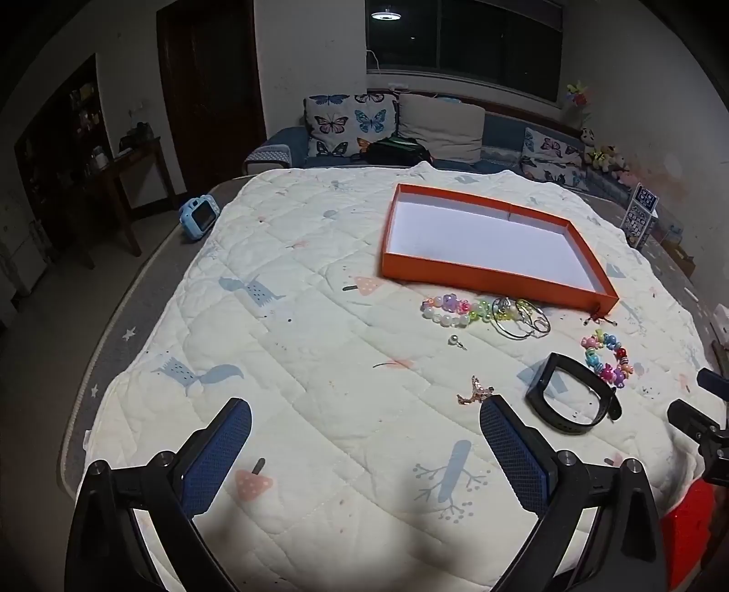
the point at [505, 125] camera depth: 1.55 m
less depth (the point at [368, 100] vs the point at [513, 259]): the point at [513, 259]
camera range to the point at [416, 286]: 0.28 m
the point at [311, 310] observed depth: 0.26 m
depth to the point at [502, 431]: 0.08 m
